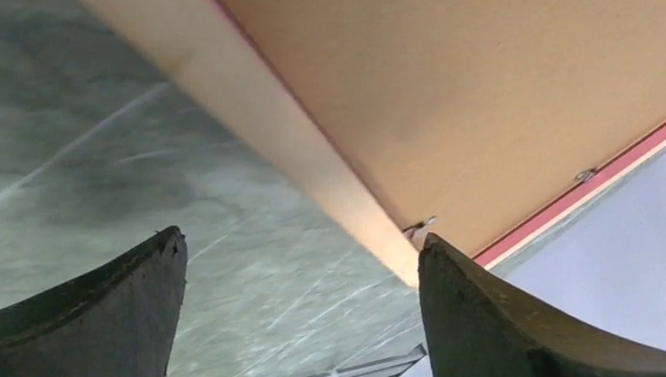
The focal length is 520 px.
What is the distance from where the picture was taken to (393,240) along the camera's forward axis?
0.213m

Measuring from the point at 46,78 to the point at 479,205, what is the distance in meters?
0.215

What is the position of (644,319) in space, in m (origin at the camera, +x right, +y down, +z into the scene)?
(0.295, 0.123, 0.502)

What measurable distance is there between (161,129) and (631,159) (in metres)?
0.311

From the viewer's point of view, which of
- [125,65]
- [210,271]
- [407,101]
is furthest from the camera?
[210,271]

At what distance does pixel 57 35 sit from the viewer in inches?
3.84

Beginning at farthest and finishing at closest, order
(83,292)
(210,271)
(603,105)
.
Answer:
1. (603,105)
2. (210,271)
3. (83,292)

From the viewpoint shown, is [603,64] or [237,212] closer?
[237,212]

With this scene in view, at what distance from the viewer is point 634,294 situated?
20.03 inches

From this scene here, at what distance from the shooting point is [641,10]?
0.193 metres

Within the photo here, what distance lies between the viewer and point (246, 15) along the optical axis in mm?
108

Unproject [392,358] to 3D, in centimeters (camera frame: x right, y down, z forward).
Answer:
(6.3, 18.3, 57.5)

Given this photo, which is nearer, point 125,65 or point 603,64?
point 125,65

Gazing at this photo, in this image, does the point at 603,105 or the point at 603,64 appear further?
the point at 603,105

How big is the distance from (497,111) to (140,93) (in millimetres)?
133

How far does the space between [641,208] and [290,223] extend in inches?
17.26

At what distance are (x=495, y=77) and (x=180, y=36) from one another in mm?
123

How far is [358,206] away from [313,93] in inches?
2.02

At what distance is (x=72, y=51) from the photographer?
10.2 centimetres

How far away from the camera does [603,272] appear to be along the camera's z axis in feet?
1.721

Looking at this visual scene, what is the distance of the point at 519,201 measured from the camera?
300mm

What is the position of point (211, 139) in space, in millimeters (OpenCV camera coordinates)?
(-34, -14, 145)

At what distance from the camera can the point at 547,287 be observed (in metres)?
0.551
